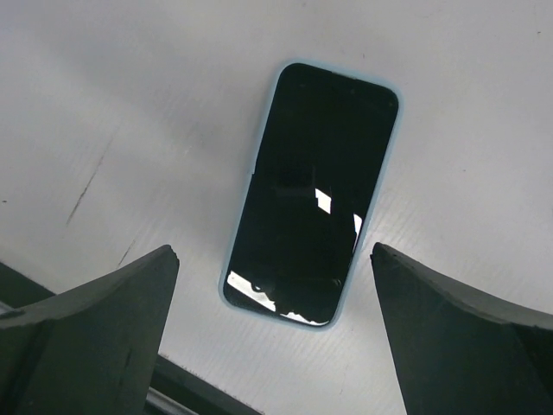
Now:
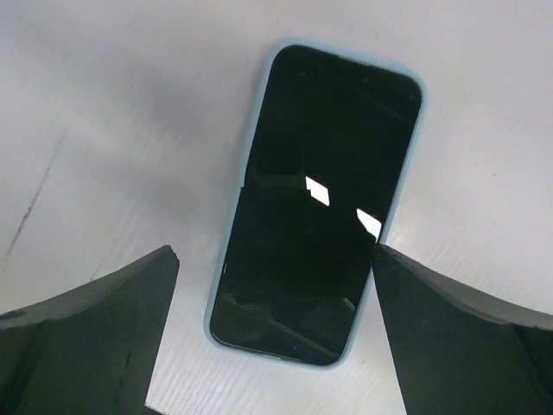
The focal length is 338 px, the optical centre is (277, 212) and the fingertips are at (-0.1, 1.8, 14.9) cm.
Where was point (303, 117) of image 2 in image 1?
[303, 120]
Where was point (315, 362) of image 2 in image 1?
[310, 325]
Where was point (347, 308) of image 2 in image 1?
[336, 285]
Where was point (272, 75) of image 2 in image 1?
[279, 85]
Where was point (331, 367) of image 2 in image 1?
[323, 331]
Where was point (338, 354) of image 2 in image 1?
[328, 320]
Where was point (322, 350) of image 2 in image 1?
[315, 314]
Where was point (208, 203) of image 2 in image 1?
[224, 193]
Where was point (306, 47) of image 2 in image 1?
[306, 64]
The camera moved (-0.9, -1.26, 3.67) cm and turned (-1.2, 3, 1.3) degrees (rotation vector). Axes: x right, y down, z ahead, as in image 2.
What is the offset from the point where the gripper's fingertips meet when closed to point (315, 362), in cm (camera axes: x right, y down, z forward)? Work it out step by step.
In image 1: (310, 325)
Lens distortion: small
With the camera's turn undone = (310, 325) rotated by (1.2, -3, -1.3) degrees = (294, 316)
Shift in y = 316 - 362 = -46 px
Pixels from centre = 316 - 212 = 104 px
Depth = (focal length * move down - pixels from centre * move ahead) / shift = (338 * (-1.26) - 104 * 3.67) / (-46) = (-425.88 - 381.68) / (-46) = -807.56 / (-46) = 17.6 cm
Right of the camera = (x - centre x) * depth / focal length = (315 - 277) * 17.6 / 338 = 2.0 cm
Down from the camera = (y - centre y) * depth / focal length = (362 - 212) * 17.6 / 338 = 7.8 cm
From the fingertips = (right, down, depth) - fingertips = (2.0, 7.8, 17.6) - (-0.1, 1.8, 14.9) = (2.1, 6.0, 2.7) cm
Between the fingers? no
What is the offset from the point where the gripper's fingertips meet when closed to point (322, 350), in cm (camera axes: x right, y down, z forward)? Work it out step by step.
In image 1: (315, 314)
Lens distortion: small
With the camera's turn undone = (315, 314) rotated by (1.2, -3, -1.3) degrees = (299, 305)
Shift in y = 305 - 350 = -45 px
Pixels from centre = 305 - 212 = 93 px
Depth = (focal length * move down - pixels from centre * move ahead) / shift = (338 * (-1.26) - 93 * 3.67) / (-45) = (-425.88 - 341.31) / (-45) = -767.19 / (-45) = 17.0 cm
Right of the camera = (x - centre x) * depth / focal length = (322 - 277) * 17.0 / 338 = 2.3 cm
Down from the camera = (y - centre y) * depth / focal length = (350 - 212) * 17.0 / 338 = 6.9 cm
From the fingertips = (right, down, depth) - fingertips = (2.3, 6.9, 17.0) - (-0.1, 1.8, 14.9) = (2.4, 5.1, 2.1) cm
Between the fingers? no
